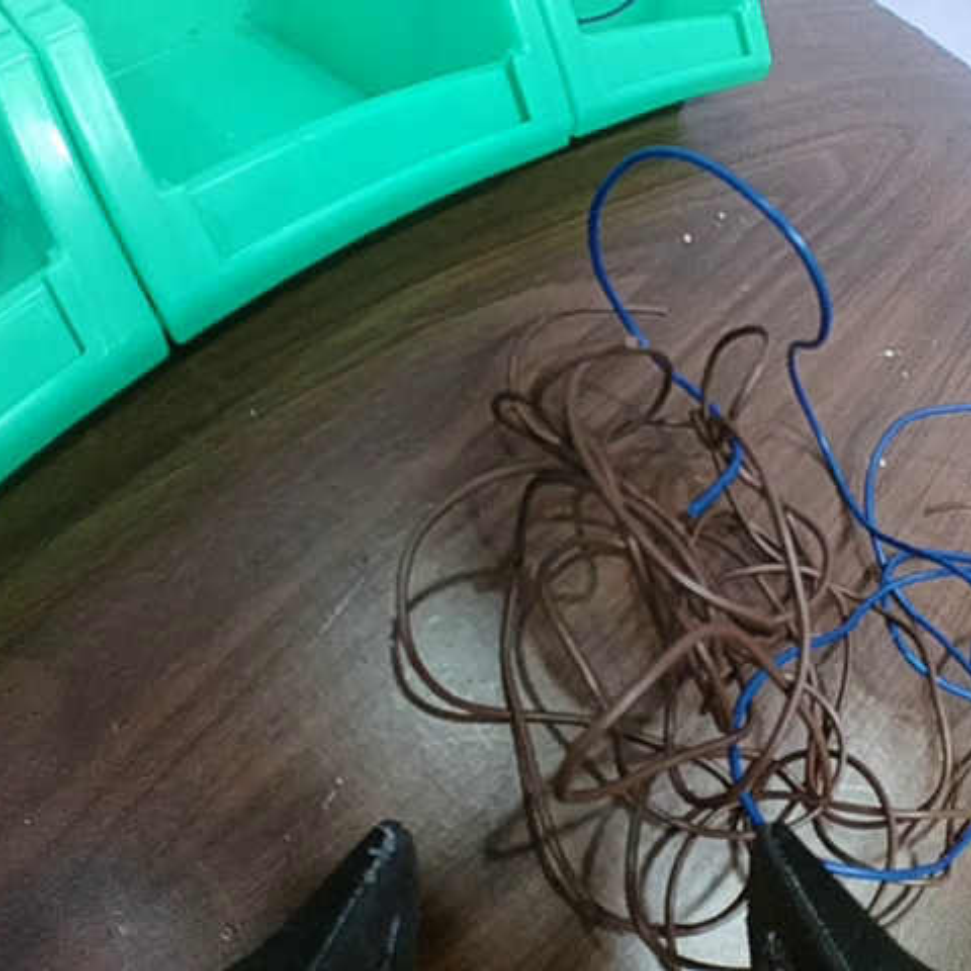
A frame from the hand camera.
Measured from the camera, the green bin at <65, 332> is 9.8cm away.
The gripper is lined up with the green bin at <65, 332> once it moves 9.5cm left and 7.5cm up.
